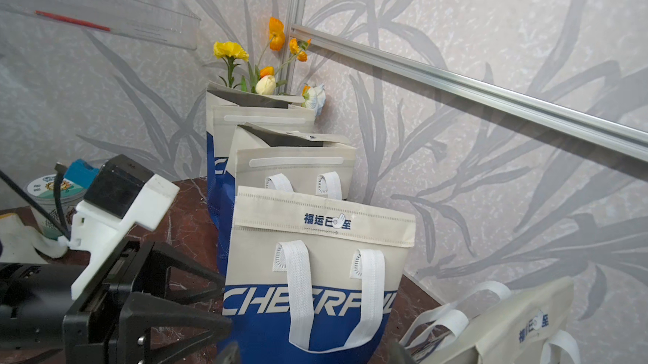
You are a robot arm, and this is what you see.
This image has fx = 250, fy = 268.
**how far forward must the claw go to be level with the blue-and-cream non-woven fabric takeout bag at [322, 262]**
0.138 m

